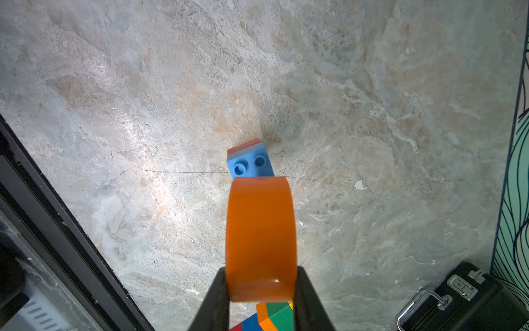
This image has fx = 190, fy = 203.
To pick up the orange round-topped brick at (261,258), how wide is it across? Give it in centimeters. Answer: I'd say 3.0 cm.
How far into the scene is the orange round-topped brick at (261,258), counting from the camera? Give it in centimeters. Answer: Roughly 7.8 cm.
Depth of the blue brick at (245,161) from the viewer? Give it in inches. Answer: It's about 5.5 in away.
